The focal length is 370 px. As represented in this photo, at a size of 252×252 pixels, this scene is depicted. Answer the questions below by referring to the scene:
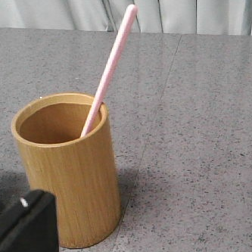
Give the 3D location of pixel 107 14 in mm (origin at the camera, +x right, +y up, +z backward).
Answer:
(-38, 233, -773)

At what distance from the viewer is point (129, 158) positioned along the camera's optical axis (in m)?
0.472

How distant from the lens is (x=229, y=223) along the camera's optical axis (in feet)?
1.245

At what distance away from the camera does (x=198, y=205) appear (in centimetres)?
40.1

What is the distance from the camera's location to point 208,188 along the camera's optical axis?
1.376ft

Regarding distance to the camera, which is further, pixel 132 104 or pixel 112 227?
pixel 132 104

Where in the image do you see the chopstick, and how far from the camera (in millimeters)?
[110,69], 321 millimeters

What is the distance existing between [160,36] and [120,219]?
46.3 cm

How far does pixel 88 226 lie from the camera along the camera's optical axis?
36.0cm

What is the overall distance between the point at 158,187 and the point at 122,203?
0.151 ft

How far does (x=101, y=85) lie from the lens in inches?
12.92

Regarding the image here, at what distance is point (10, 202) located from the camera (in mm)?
434

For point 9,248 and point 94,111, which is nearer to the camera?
point 9,248

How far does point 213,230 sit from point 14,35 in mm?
628

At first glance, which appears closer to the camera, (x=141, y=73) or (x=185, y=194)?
(x=185, y=194)

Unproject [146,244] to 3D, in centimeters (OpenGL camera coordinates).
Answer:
(2.0, -11.6, -37.1)

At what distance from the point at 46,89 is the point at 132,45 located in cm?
20.2

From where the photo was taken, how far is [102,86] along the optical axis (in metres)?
0.327
